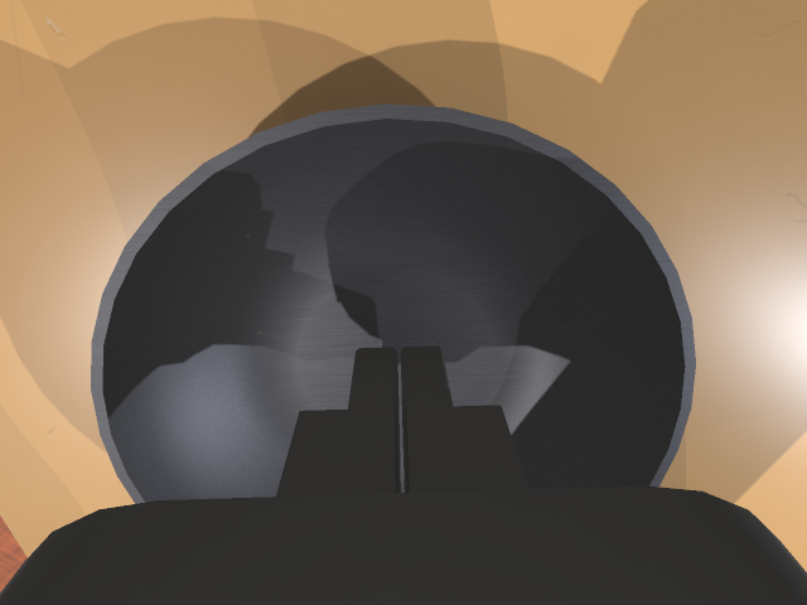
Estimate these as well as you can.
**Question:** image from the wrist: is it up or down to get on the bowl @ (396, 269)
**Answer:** Up

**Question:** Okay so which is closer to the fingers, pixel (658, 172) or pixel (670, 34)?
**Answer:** Pixel (658, 172)

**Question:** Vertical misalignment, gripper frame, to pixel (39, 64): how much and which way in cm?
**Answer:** Up: 8.7 centimeters

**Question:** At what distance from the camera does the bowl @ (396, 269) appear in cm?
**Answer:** Roughly 15.8 centimeters

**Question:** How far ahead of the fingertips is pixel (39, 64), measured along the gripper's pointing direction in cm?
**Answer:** Roughly 2.2 centimeters

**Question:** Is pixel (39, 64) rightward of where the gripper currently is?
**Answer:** Nope

